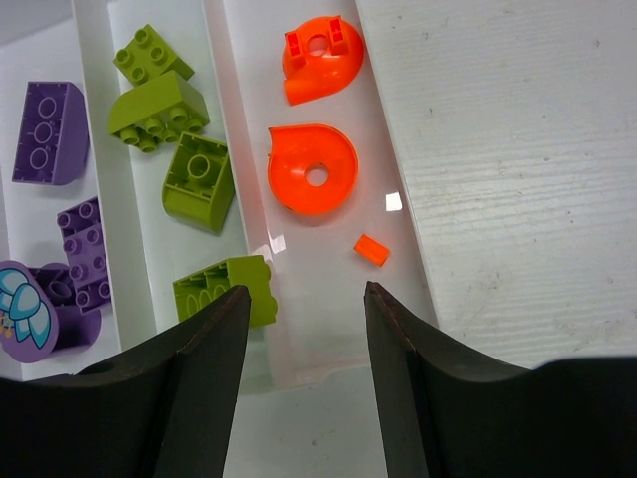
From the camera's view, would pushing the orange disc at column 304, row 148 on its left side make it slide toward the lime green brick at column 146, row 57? No.
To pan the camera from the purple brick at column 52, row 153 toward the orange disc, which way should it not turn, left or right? Left.
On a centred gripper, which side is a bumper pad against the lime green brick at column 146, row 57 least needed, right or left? Right.
